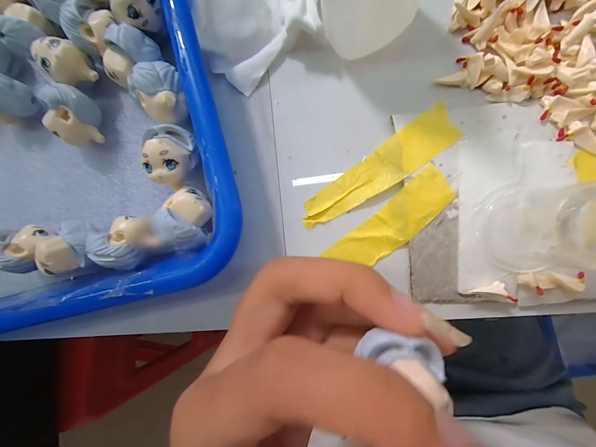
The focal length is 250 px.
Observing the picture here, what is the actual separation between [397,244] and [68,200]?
17.7 cm

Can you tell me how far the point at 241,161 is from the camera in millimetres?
131

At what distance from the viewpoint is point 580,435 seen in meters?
0.209

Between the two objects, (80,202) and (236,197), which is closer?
(236,197)

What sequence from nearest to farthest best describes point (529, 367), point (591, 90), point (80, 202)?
point (591, 90)
point (80, 202)
point (529, 367)

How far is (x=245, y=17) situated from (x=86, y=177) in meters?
0.122

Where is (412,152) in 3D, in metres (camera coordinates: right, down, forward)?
(0.055, -0.034, 0.119)

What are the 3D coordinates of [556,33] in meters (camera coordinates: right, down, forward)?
(0.112, -0.083, 0.109)

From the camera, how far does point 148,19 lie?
0.117 metres

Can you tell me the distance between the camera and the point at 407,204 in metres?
0.117

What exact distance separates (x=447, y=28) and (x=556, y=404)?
12.59 inches

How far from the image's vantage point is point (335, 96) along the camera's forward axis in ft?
0.430

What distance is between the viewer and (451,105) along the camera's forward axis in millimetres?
119

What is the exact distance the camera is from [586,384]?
25.7 centimetres

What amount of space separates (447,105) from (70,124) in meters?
0.182

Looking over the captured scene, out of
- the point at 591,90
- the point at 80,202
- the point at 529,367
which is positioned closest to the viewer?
the point at 591,90

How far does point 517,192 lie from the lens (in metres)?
0.110

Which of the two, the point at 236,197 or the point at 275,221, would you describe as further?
the point at 275,221

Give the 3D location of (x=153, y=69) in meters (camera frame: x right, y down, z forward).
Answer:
(-0.063, -0.068, 0.110)

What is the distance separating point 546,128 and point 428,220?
0.214ft

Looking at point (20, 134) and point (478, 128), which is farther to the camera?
point (20, 134)

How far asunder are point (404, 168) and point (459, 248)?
0.145ft

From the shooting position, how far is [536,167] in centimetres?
10.9
